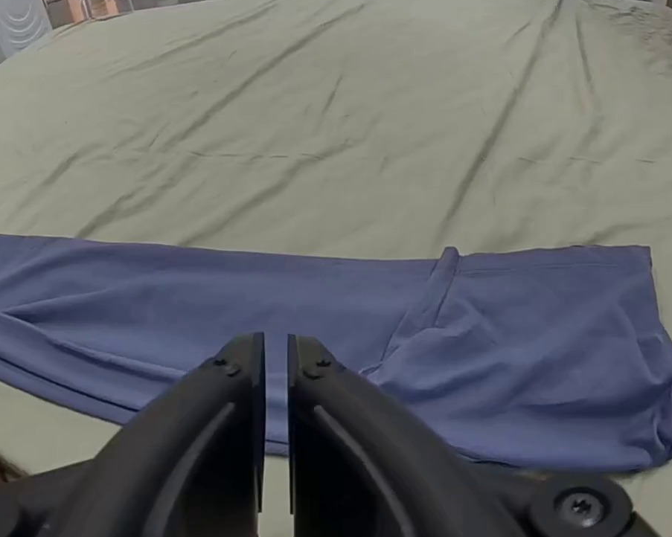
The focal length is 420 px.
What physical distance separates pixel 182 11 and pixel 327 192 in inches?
34.53

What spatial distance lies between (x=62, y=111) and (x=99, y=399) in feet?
1.827

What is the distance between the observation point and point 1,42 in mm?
1820

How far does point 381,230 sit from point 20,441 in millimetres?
334

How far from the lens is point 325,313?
0.308 m

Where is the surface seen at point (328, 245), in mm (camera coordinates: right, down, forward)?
(-6, -19, 359)

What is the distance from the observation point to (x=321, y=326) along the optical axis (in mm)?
299

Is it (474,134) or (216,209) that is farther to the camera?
(474,134)

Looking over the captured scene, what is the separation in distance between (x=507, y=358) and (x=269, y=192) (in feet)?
0.874

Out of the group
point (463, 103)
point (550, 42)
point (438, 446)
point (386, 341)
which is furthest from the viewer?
point (550, 42)

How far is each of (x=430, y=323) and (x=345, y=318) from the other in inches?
2.31

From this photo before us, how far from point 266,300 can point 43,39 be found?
4.236 feet

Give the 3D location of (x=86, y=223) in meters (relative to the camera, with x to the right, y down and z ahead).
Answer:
(-0.256, -0.036, 0.386)

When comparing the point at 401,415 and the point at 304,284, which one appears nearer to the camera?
the point at 401,415

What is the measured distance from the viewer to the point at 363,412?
82 millimetres

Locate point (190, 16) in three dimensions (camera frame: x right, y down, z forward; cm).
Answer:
(-35.8, -62.0, 87.9)

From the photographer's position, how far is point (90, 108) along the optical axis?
22.39 inches

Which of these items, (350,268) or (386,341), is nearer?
(386,341)

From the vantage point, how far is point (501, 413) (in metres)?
0.244

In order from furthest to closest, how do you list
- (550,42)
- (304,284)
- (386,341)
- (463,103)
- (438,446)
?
(550,42) → (463,103) → (304,284) → (386,341) → (438,446)

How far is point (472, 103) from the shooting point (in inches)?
19.73

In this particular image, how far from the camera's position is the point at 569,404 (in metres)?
0.238

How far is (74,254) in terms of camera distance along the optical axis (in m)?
0.348
